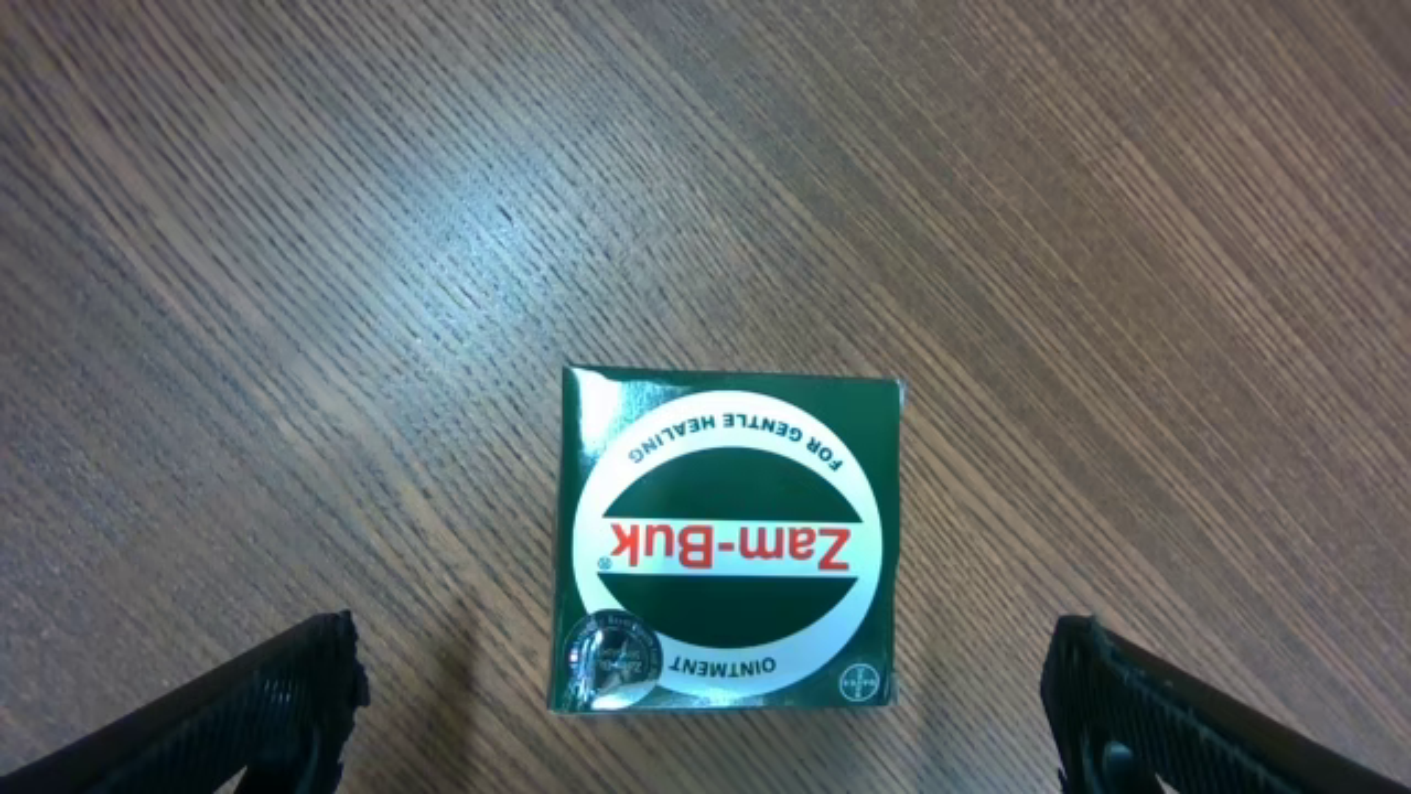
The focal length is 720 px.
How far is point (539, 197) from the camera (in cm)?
15.6
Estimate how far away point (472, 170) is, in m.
0.154
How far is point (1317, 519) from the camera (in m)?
0.182
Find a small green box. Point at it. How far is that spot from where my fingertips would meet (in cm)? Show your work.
Where the fingertips would meet: pixel (701, 651), depth ≈ 9.5 cm
Small green box: pixel (733, 495), depth ≈ 13.1 cm
Forward = object depth - fingertip depth = 13.1 - 9.5 = 3.6 cm
Right of the fingertips ≈ 0.5 cm
Down from the fingertips ≈ -1.6 cm
Total distance = sqrt(forward^2 + right^2 + down^2) = sqrt(3.6^2 + 0.5^2 + (-1.6)^2) = 4.0 cm
